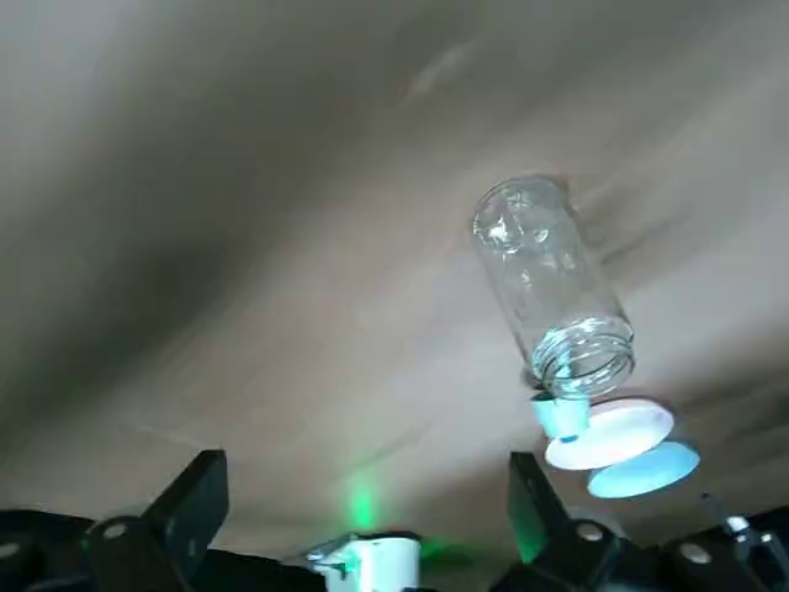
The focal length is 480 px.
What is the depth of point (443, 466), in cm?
74.1
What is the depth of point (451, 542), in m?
1.010
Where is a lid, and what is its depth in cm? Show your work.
Position in the image: (672, 461)
Edges: (593, 494), (696, 451)
Size in the image = sqrt((696 - 593)^2 + (494 - 451)^2) = 112 px
Actual size ≈ 18.4 cm
Depth = focal length * actual size / size in the image = 480 * 18.4 / 112 = 78.9 cm
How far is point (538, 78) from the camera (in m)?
0.320
